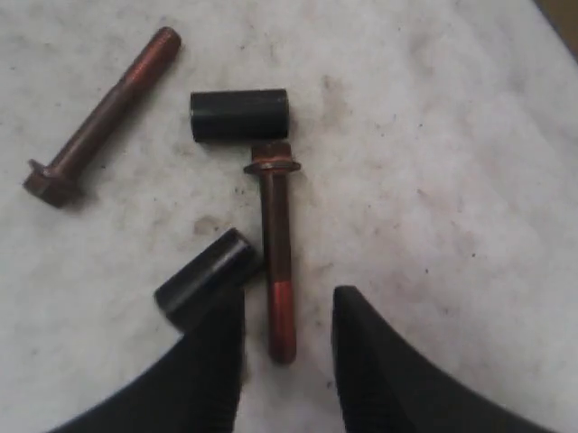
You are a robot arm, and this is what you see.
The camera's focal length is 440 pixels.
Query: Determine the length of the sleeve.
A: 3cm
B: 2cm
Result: A
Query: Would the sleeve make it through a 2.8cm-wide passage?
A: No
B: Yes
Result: B
